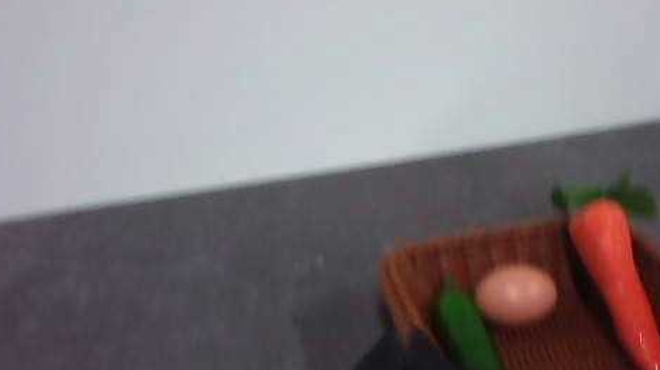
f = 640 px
Prompt: Listing the red-orange carrot at (619, 285) and the pinkish egg at (515, 294) by position from left to right, someone accidentally reversed the order. Which ended up last, the pinkish egg at (515, 294) or the red-orange carrot at (619, 285)?
Response: The pinkish egg

Prompt: Suppose a bug flipped the camera feed horizontally. Would the red-orange carrot at (619, 285) then show up to the right or left of the pinkish egg at (515, 294)?
Response: Left

